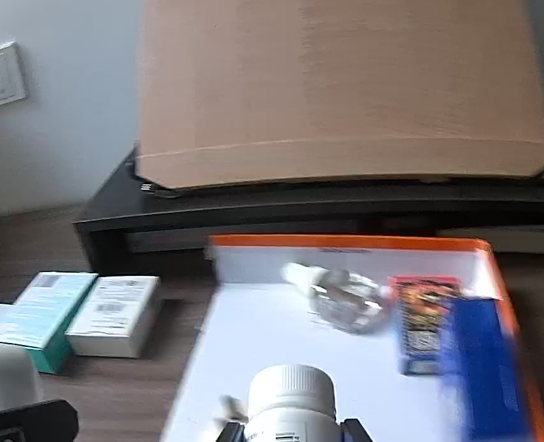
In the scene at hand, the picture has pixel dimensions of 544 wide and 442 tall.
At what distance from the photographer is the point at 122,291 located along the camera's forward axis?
1.245 ft

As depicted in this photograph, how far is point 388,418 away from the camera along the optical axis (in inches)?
10.55

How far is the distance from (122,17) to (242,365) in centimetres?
42.5

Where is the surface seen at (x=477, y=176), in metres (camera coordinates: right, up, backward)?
(0.171, 0.043, -0.376)

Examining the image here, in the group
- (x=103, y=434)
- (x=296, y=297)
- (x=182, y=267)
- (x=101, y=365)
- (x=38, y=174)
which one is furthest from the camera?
(x=38, y=174)

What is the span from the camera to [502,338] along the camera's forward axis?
0.754ft

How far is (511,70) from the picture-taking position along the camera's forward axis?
1.289 feet

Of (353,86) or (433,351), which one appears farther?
(353,86)

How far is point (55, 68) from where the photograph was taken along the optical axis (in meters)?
0.541

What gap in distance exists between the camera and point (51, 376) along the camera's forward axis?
0.335 meters

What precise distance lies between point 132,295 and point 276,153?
0.166 m

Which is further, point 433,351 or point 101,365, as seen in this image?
point 101,365

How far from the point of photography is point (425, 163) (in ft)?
1.246

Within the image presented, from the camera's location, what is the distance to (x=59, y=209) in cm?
61.5

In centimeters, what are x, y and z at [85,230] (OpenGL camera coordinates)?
(-16.4, -0.3, -39.9)

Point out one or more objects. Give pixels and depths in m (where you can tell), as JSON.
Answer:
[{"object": "blue box", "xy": [486, 376], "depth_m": 0.216}, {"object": "red-and-black packet", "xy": [426, 319], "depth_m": 0.317}, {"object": "orange-rimmed white tray", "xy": [527, 382], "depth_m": 0.224}, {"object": "clear small bottle", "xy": [343, 300]}]

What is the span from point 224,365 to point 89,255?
17.5 cm

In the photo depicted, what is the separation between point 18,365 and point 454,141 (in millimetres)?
356
